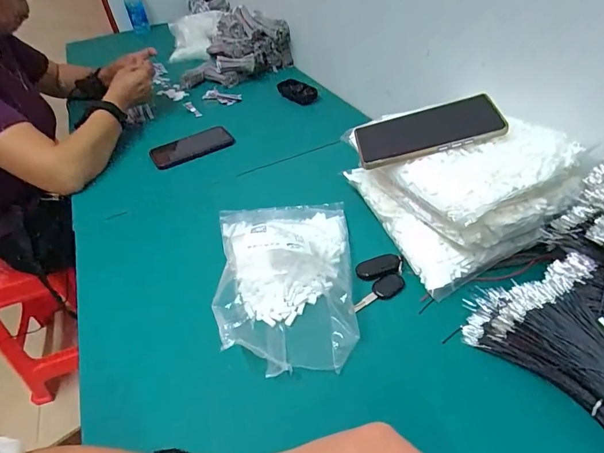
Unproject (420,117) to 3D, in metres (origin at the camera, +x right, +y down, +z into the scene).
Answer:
(0.159, -0.146, 0.513)

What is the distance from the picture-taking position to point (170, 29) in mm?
1156

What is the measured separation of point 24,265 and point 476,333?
1004mm

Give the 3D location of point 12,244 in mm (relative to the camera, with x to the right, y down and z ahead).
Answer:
(-683, 43, 906)

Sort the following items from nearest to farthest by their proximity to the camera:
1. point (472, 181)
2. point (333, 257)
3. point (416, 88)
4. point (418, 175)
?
1. point (472, 181)
2. point (418, 175)
3. point (333, 257)
4. point (416, 88)

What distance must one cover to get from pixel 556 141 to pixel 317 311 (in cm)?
32.8

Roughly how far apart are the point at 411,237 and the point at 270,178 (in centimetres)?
35.6

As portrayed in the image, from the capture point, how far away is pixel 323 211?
57.5 cm

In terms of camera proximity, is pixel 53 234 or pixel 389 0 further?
pixel 389 0

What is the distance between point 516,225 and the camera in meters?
0.424

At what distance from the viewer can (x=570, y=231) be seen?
391 mm

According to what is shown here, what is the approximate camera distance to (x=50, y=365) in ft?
3.628

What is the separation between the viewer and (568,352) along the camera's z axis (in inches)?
13.14

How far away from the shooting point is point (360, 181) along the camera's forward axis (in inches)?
22.88

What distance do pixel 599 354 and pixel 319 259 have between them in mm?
296

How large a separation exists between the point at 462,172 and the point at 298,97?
635mm

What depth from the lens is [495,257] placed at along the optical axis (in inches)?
18.54

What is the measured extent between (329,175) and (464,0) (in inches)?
36.73

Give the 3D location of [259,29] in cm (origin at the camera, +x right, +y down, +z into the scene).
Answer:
(-11.9, -55.2, 107.5)

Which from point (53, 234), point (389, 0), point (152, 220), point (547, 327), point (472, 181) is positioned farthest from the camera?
point (389, 0)

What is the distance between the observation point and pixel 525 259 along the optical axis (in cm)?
49.3

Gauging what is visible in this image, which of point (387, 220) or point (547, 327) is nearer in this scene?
point (547, 327)

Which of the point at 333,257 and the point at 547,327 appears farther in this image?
the point at 333,257
